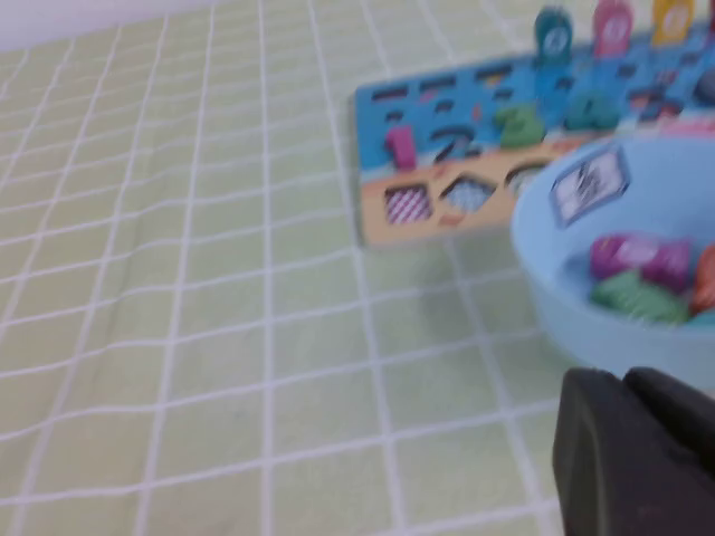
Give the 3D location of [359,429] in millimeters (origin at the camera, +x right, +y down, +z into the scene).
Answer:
(4, 61, 272)

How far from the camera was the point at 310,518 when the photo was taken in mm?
242

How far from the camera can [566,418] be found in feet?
0.332

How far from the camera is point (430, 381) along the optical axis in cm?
29.3

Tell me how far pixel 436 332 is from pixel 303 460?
3.62 inches

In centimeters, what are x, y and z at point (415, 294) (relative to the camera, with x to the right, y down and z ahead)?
(3.2, 0.9, 33.9)

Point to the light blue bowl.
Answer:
(559, 280)

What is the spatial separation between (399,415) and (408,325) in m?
0.057

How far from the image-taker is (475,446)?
262 mm

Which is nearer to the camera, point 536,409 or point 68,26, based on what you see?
point 536,409

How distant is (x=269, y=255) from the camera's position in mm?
372

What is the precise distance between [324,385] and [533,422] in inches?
3.47

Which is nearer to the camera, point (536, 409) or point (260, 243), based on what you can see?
point (536, 409)

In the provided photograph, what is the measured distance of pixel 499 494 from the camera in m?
0.246

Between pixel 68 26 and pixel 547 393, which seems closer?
pixel 547 393

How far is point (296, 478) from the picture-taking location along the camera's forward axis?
25.6cm

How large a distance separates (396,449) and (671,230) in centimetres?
16.3

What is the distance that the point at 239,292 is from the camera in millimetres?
349
